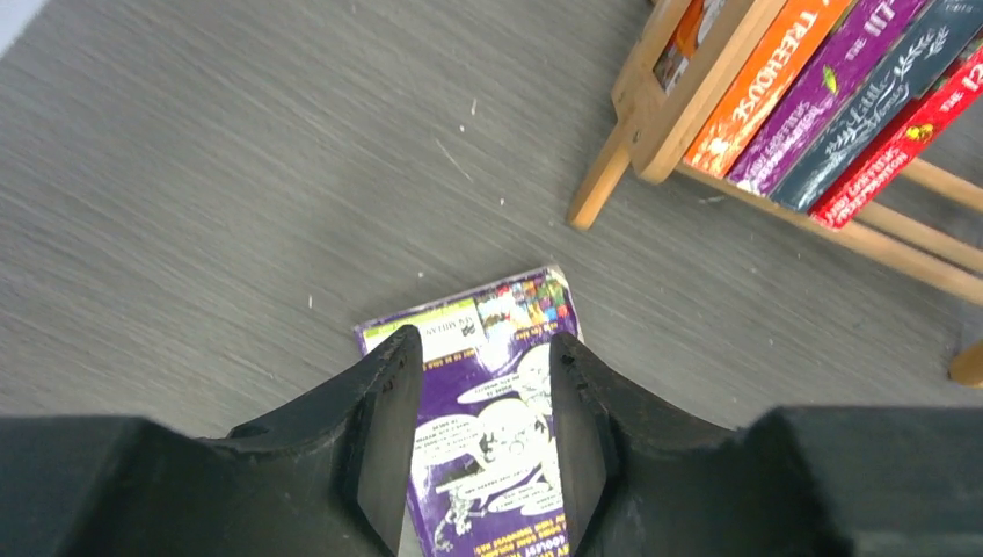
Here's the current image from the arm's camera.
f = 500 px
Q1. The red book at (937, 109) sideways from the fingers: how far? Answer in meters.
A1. right by 0.194 m

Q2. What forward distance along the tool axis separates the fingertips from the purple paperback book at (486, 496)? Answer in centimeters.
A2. 1.0 cm

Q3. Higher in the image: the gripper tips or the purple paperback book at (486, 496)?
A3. the gripper tips

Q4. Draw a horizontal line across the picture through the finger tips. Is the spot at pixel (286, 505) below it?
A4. yes

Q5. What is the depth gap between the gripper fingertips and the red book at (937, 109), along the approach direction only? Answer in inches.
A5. 4.3 in

